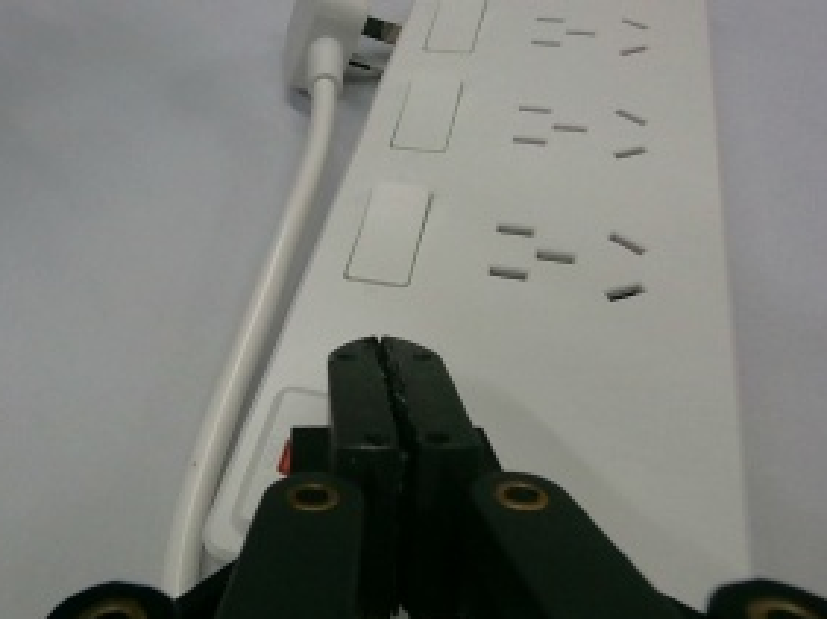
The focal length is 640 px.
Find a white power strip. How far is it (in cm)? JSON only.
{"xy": [520, 242], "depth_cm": 13.7}
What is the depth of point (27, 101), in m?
0.229
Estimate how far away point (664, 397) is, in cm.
11.3
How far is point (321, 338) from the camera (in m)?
0.127
